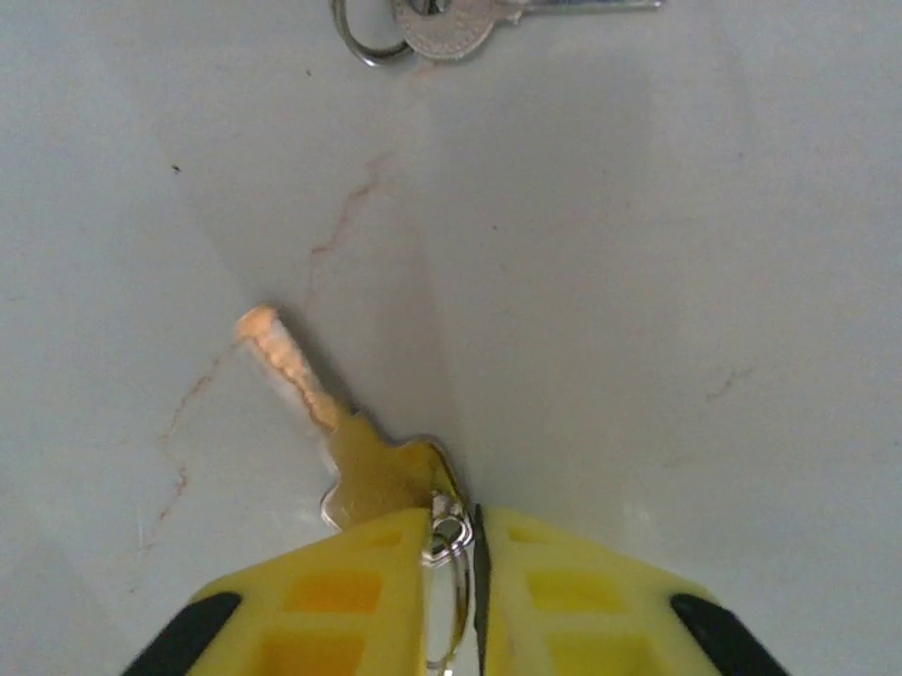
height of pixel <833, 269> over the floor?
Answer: 0.0 in.
